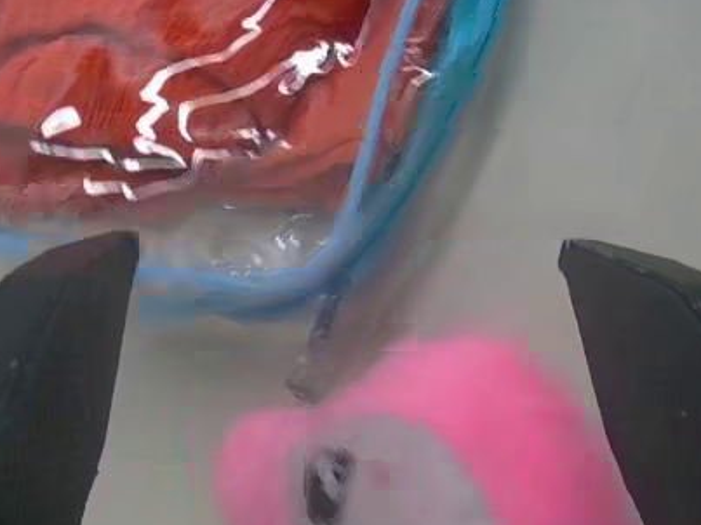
Query: From the camera, how far is the surface at (32, 301), in inches? Number only.
Result: 2.8
Query: From the camera, how far is the surface at (176, 212), in inches? Number only.
Result: 7.5
Query: From the camera, how far is the surface at (80, 332), in inches? Number only.
Result: 2.9
Query: From the camera, how far is the surface at (108, 160), in inches? Number only.
Result: 7.4
Query: From the camera, how far is the surface at (232, 352), in inches? Number only.
Result: 7.6
Query: From the camera, how far is the surface at (39, 96), in inches? Number only.
Result: 7.7
Query: how far is it the surface at (108, 160) to the surface at (183, 200)
Report lengths in inches. Number only.
Result: 1.0
